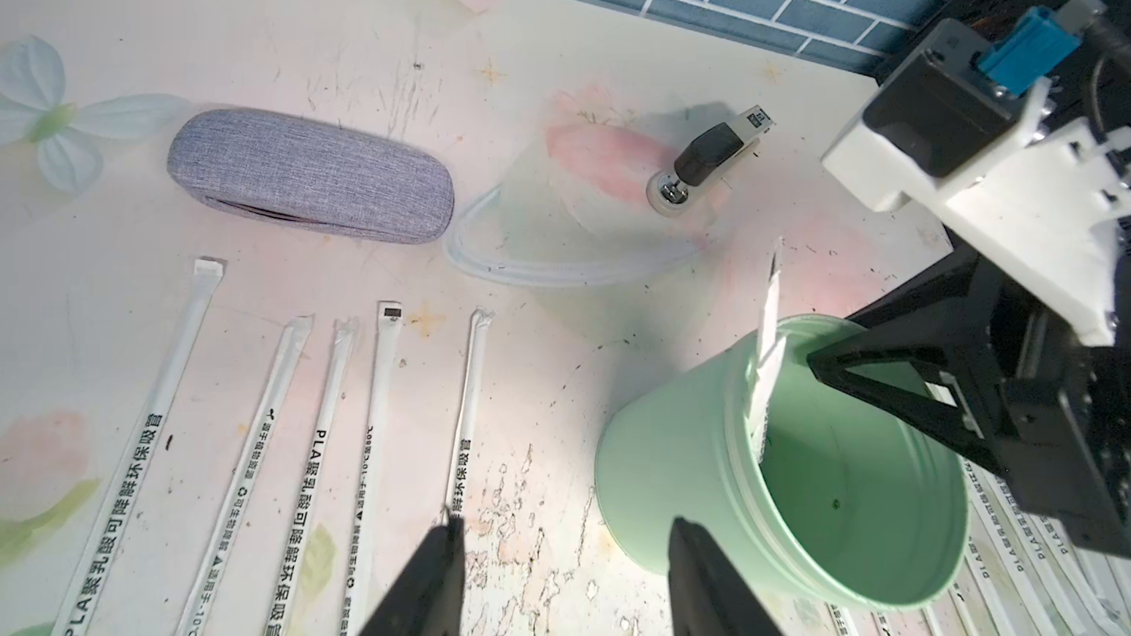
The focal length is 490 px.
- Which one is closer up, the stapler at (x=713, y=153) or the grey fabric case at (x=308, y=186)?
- The grey fabric case
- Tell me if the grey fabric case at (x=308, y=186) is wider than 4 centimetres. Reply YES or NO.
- YES
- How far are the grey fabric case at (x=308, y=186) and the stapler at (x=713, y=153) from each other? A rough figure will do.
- 28 centimetres
